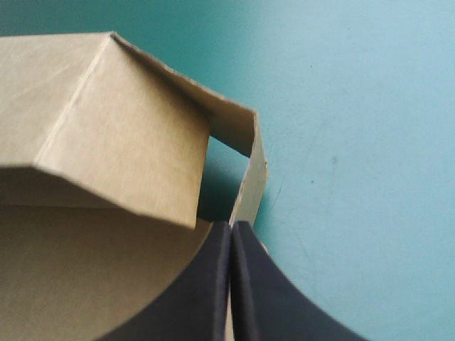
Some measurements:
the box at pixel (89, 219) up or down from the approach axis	down
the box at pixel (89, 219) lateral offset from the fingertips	5.3 inches left
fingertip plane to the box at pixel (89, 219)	7.5 inches
